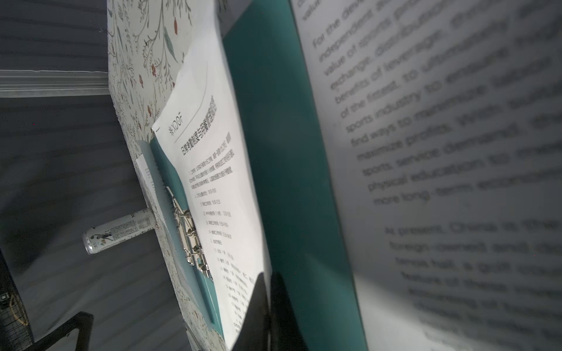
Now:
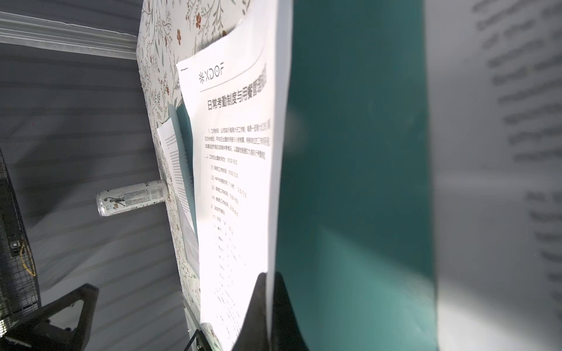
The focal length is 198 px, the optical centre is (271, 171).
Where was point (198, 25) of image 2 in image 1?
[154, 74]
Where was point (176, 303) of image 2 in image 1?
[178, 326]
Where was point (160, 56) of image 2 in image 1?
[129, 95]
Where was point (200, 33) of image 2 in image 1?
[156, 81]
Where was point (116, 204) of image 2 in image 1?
[103, 239]
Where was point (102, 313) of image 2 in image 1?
out of view
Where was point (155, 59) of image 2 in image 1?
[125, 97]
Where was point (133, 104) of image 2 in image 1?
[111, 138]
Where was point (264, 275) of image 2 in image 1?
on the gripper
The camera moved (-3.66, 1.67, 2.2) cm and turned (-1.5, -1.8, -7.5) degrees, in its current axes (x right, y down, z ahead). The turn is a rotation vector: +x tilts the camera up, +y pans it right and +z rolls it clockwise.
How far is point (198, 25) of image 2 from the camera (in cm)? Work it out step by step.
In image 1: (154, 74)
Lens distortion: small, but non-square pixels can throw off triangulation
Depth by eye ≈ 21.1 cm
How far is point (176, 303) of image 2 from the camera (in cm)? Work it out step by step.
In image 1: (178, 326)
Lens distortion: small, but non-square pixels can throw off triangulation
Depth by eye ≈ 67.9 cm
